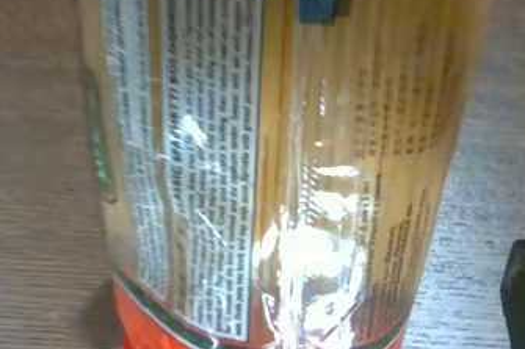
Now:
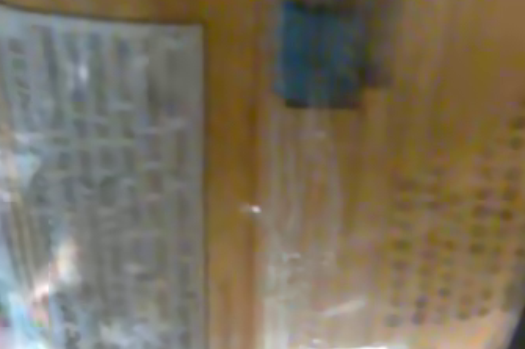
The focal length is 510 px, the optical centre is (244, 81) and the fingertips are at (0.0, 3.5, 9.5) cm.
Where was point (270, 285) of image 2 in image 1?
[291, 124]
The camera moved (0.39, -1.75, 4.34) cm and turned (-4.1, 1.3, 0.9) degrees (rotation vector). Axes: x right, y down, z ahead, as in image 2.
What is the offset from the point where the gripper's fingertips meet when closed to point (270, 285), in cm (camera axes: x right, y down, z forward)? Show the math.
Match in image 1: (291, 124)
Lens distortion: small
Without the rotation = (291, 124) rotated by (4.1, -1.3, -0.9) degrees = (280, 87)
Shift in y = 87 − 285 = -198 px
Pixels from centre = 87 − 81 = 6 px
Depth = (focal length × move down − pixels from centre × move ahead) / shift = (510 × (-1.75) − 6 × 4.34) / (-198) = (-892.5 − 26.04) / (-198) = -918.54 / (-198) = 4.6 cm
Right of the camera = (x − centre x) × depth / focal length = (270 − 244) × 4.6 / 510 = 0.2 cm
Down from the camera = (y − centre y) × depth / focal length = (285 − 81) × 4.6 / 510 = 1.8 cm
From the fingertips = (right, down, depth) − fingertips = (0.2, 1.8, 4.6) − (0.0, 3.5, 9.5) = (0.2, -1.7, -4.9) cm
Between the fingers? no
